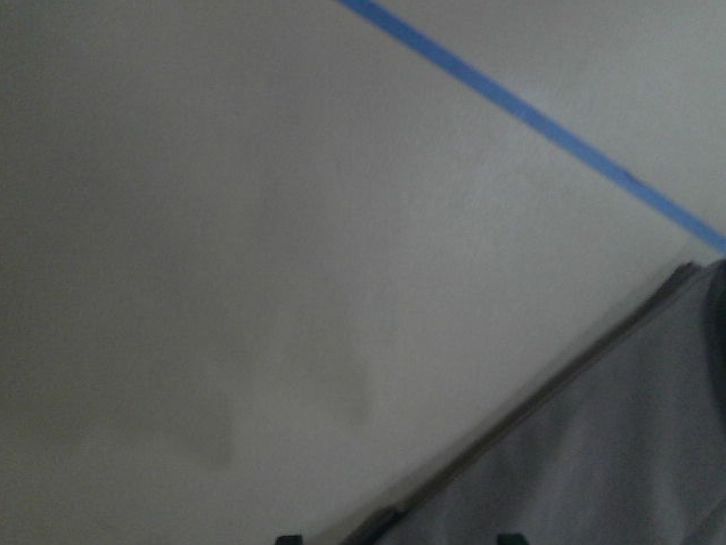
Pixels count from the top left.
Input: Which is farther out, the point at x=111, y=185 or the point at x=707, y=241?
(A) the point at x=111, y=185 (B) the point at x=707, y=241
Output: (B) the point at x=707, y=241
